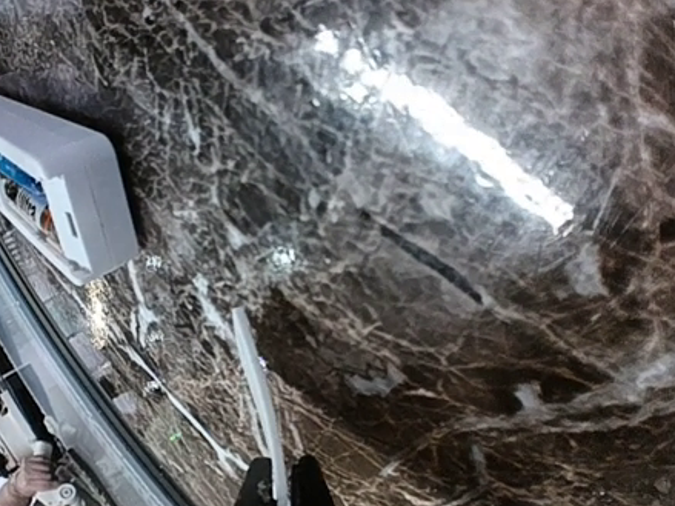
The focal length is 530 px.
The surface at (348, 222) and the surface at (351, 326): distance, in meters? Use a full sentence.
The distance separating the surface at (348, 222) and the surface at (351, 326) is roughly 0.020 m.
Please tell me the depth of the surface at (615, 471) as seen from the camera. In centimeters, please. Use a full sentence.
From the viewpoint of this photo, the surface at (615, 471) is 6.4 cm away.
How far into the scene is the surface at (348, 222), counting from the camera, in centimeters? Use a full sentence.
Measured from the camera, the surface at (348, 222) is 7.8 cm away.
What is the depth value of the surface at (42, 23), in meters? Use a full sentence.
Relative to the camera, the surface at (42, 23) sits at a depth of 0.118 m.
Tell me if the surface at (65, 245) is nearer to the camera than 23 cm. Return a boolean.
true
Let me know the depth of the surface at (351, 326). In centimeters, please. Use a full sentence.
The distance between the lens and the surface at (351, 326) is 8.9 cm.
